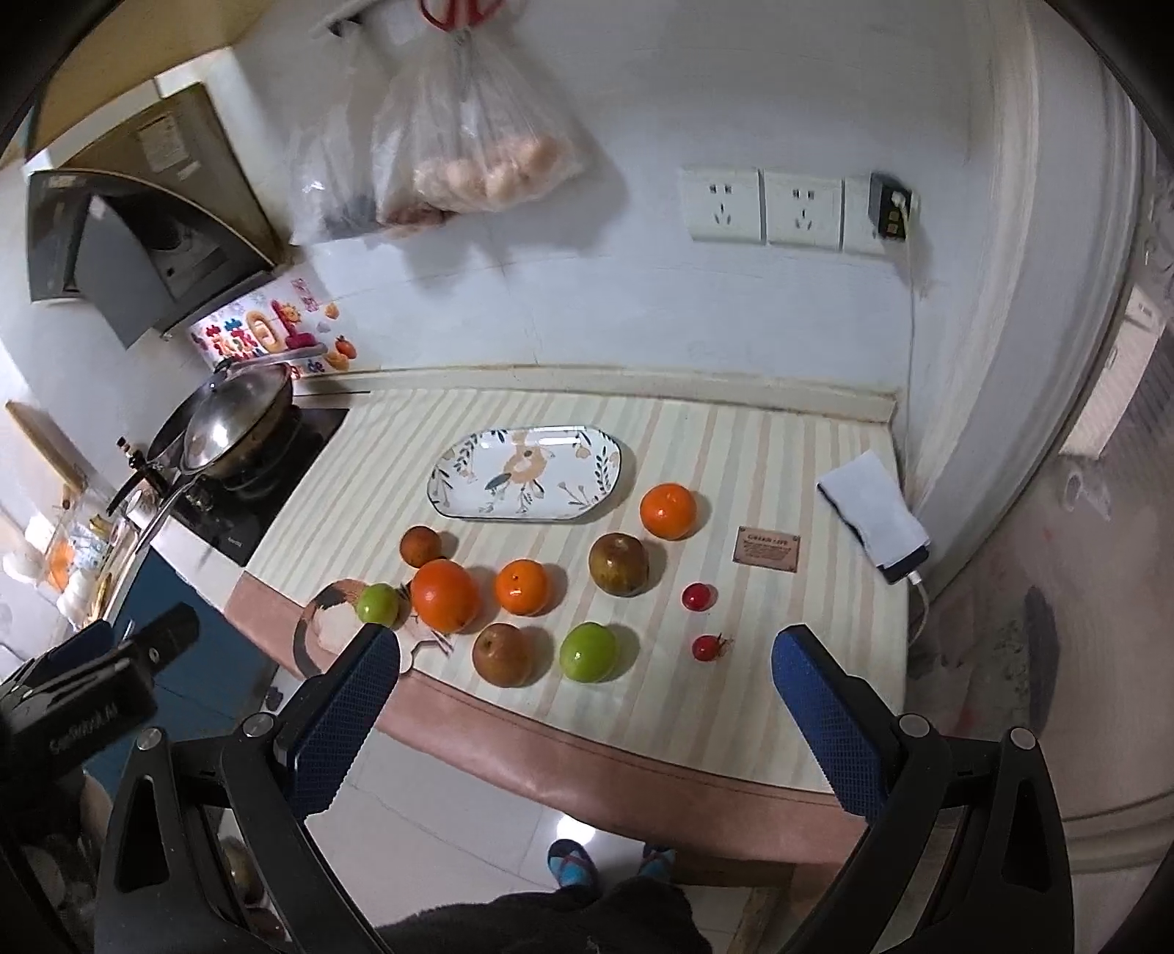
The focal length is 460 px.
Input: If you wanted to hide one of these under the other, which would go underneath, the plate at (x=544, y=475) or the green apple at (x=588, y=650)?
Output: The green apple
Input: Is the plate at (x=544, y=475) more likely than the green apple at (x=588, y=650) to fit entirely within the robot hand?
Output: No
